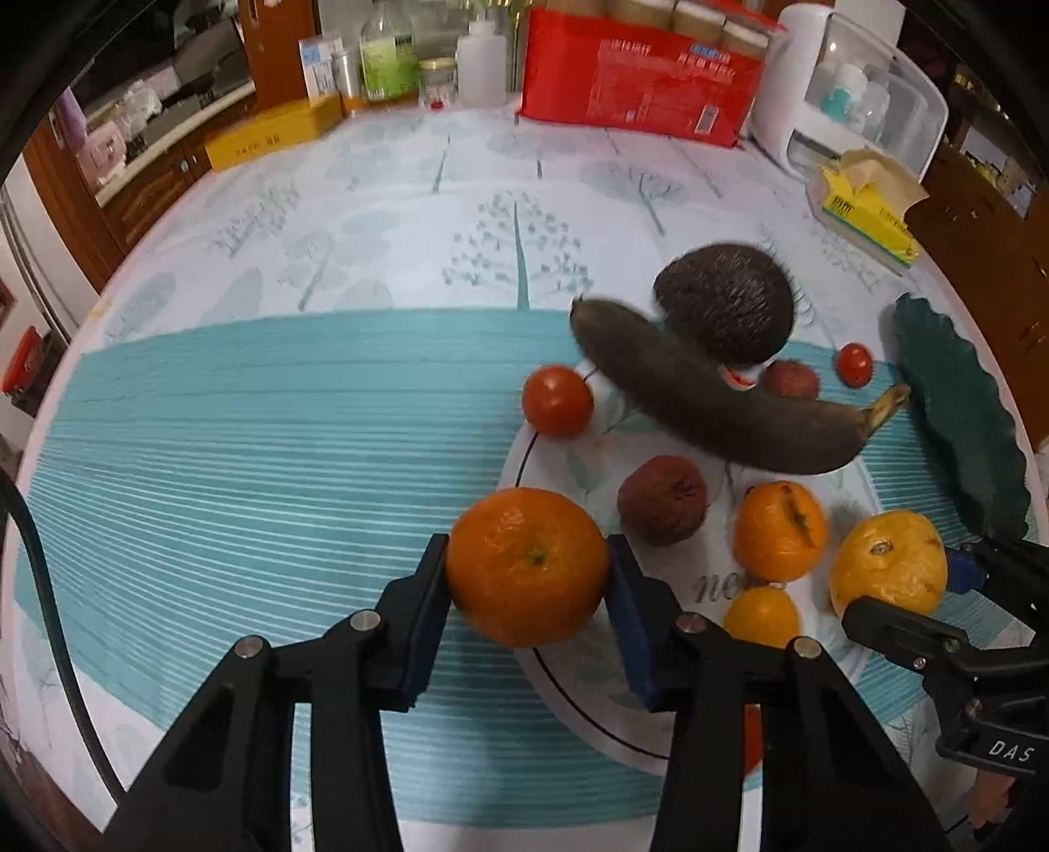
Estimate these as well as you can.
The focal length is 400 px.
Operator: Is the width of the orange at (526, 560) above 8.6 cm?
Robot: No.
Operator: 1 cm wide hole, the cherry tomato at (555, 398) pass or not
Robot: No.
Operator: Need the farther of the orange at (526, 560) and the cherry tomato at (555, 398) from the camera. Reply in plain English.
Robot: Between the cherry tomato at (555, 398) and the orange at (526, 560), the one that lies farther from the camera is the cherry tomato.
